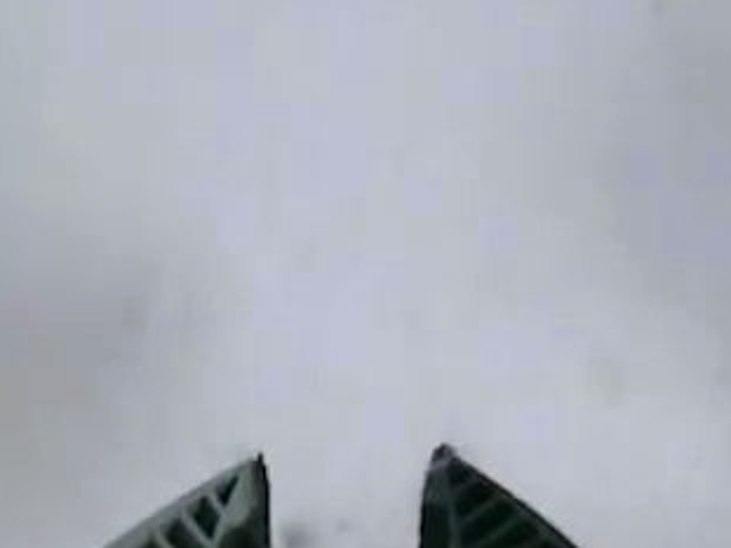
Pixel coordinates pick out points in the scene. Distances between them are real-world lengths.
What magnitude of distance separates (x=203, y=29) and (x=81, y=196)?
4.7cm

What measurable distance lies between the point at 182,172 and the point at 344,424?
0.06 m

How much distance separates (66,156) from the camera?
22.6 centimetres

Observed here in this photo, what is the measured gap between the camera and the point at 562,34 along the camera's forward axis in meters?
0.24

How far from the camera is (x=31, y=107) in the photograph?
23.0 cm

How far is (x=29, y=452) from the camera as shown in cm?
20.6

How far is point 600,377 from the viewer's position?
214mm

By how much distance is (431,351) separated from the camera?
0.21 m

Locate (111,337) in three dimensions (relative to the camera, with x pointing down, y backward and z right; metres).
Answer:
(0.013, -0.214, -0.052)

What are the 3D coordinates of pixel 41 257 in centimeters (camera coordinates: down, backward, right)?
(-0.3, -21.9, -6.7)

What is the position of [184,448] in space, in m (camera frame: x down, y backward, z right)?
(0.034, -0.208, -0.036)

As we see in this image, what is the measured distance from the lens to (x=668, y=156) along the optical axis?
230 millimetres

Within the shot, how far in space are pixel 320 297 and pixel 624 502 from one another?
2.83 inches

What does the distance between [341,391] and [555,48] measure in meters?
0.09

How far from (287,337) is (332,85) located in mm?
58

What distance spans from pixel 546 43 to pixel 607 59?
0.045 feet

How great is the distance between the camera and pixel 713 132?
9.14 inches

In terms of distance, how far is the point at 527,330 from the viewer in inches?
8.55
